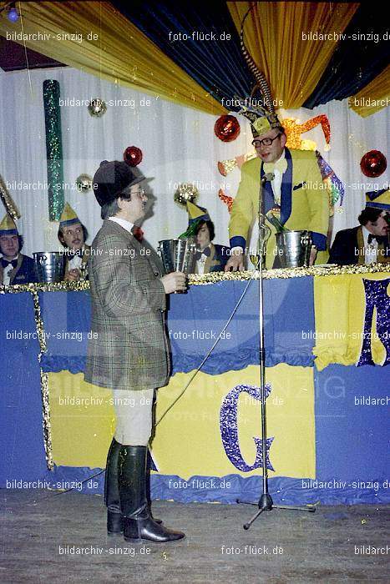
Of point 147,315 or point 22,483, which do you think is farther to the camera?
point 22,483

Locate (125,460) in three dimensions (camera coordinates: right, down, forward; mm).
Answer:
(-317, 769, 2504)

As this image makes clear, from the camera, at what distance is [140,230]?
6086 millimetres

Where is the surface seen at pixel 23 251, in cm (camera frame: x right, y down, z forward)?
(-210, -50, 673)

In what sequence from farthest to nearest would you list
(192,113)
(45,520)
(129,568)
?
1. (192,113)
2. (45,520)
3. (129,568)

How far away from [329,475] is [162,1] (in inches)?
145

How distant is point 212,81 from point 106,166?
129 inches

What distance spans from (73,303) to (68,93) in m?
4.20

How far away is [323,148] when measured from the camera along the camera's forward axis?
20.0ft

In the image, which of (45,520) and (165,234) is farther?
(165,234)

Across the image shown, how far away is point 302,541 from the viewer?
7.95 feet

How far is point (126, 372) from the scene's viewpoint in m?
2.50

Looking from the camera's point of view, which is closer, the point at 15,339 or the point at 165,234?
the point at 15,339

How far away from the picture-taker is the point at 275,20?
4.77 meters

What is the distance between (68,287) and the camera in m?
3.17

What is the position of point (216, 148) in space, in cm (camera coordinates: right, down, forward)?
(25, -165, 629)

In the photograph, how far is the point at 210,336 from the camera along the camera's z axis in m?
2.99

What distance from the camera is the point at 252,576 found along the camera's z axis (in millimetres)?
2131

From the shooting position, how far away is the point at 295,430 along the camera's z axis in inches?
113

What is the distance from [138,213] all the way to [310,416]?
4.50ft

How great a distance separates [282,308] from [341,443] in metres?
0.76

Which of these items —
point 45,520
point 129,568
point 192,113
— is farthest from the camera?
point 192,113

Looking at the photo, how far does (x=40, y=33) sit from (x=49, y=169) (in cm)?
213
